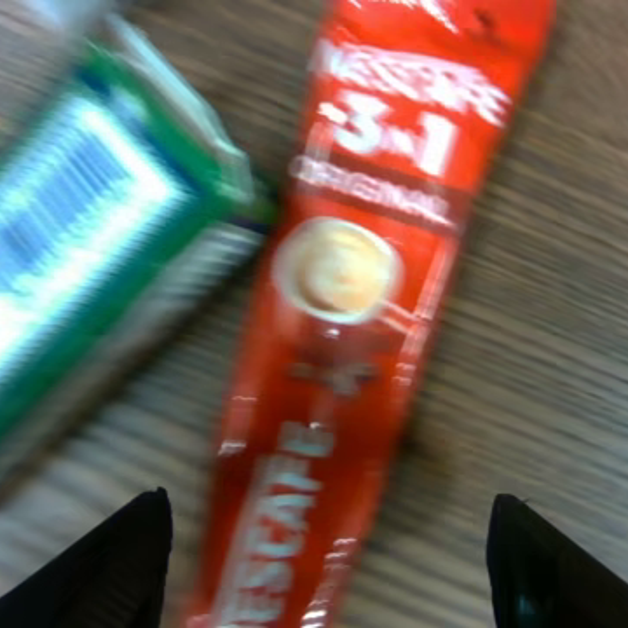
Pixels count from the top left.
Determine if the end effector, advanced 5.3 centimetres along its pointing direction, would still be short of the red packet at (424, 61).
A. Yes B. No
B

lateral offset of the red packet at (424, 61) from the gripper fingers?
1.5 centimetres to the right

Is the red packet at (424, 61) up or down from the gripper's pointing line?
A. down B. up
B

